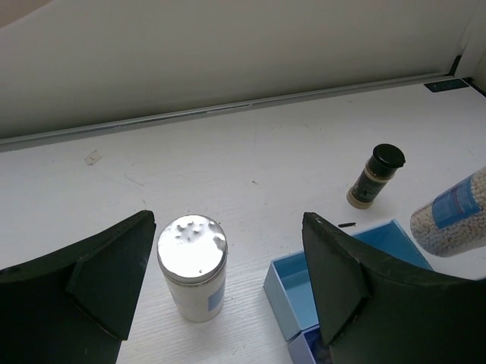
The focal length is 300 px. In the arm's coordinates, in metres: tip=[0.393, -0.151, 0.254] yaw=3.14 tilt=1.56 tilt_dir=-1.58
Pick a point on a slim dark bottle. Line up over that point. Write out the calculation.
Slim dark bottle: pixel (375, 176)
Where the gripper would land: (214, 332)
Offset right in the picture ≈ 0.205 m
Offset up in the picture ≈ 0.180 m
Picture right, in the arm's axes = (cos(yaw), sin(yaw)) = (cos(3.14), sin(3.14)) = (-1.000, 0.002)
Picture up, in the arm's axes = (-sin(yaw), cos(yaw)) = (-0.002, -1.000)
Move = offset right * picture right + offset up * picture up = 0.205 * (-1.000, 0.002) + 0.180 * (-0.002, -1.000) = (-0.205, -0.180) m
Goal = tip + move = (0.393, -0.151) + (-0.205, -0.180) = (0.188, -0.331) m
Length of the move = sqrt((-0.205)^2 + (-0.180)^2) = 0.273 m
Lined up before the move (within 0.02 m)? 0.273 >= 0.02, so no
